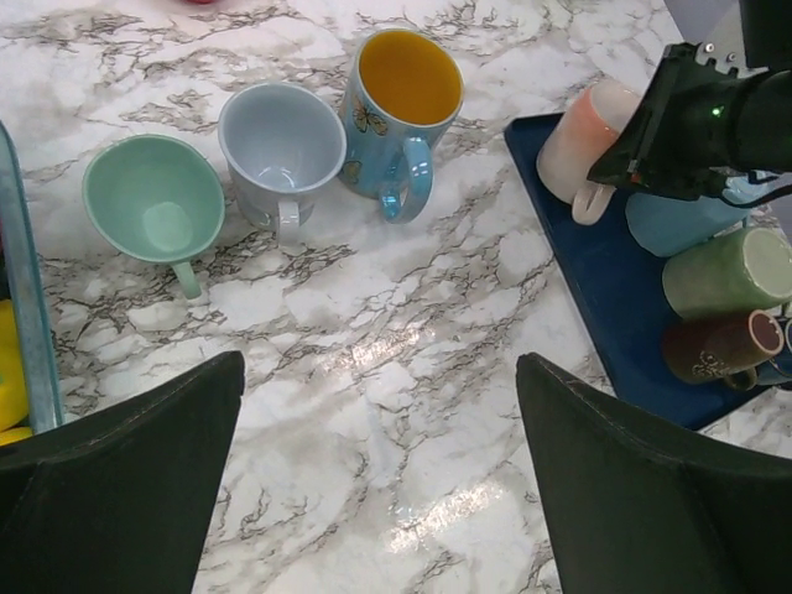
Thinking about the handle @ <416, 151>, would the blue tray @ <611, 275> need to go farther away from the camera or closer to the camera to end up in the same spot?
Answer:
closer
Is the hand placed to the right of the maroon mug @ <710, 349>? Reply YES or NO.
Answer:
NO
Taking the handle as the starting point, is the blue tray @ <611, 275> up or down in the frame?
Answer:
down
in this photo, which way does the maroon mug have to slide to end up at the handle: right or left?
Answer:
left
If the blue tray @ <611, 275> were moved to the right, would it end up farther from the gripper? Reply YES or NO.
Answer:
YES
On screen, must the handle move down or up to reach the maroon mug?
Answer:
down
